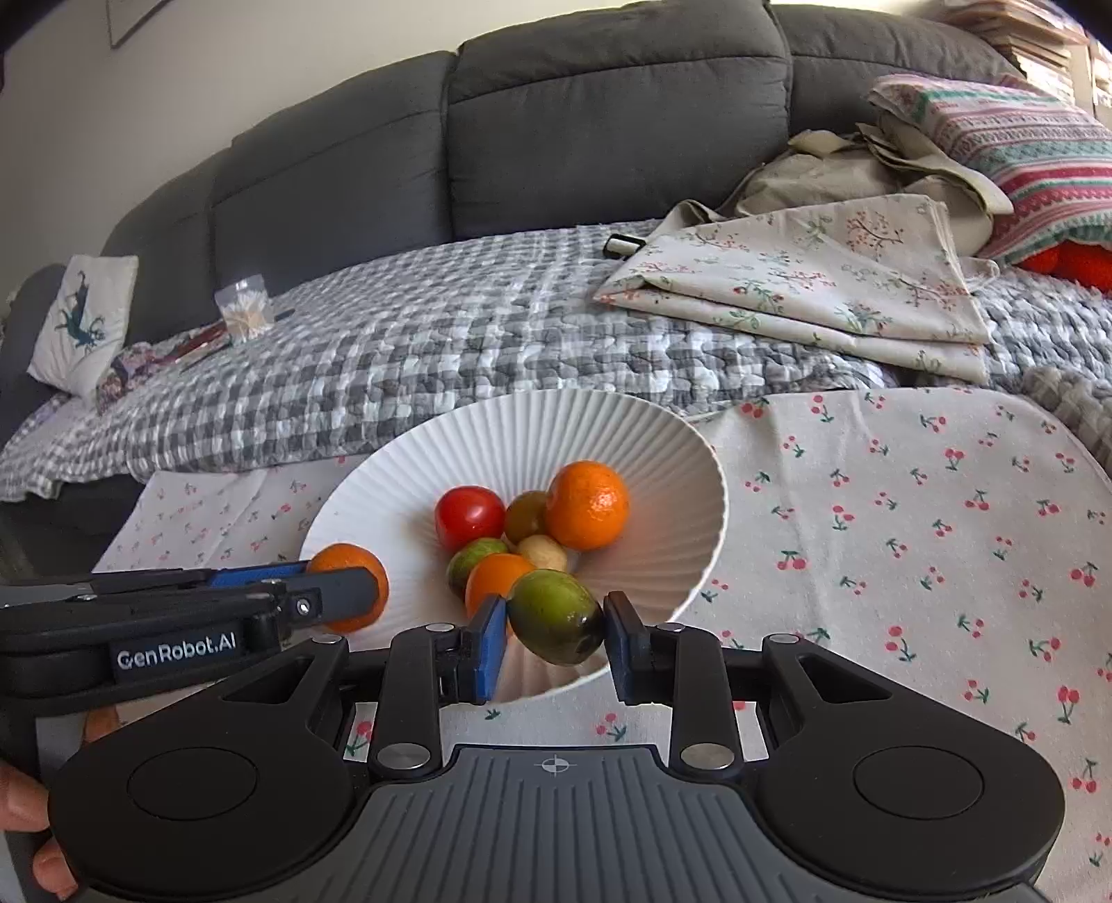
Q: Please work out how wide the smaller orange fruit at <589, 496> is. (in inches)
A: 1.5 in
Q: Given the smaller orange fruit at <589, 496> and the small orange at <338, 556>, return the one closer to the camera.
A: The small orange
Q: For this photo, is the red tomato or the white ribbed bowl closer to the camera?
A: The red tomato
